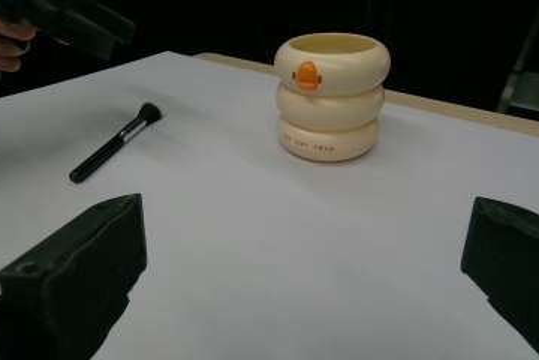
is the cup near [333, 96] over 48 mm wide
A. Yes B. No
A.
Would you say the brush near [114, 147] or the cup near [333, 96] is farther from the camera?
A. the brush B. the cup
A.
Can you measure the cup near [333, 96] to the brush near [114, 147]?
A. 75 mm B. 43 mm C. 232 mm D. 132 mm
C.
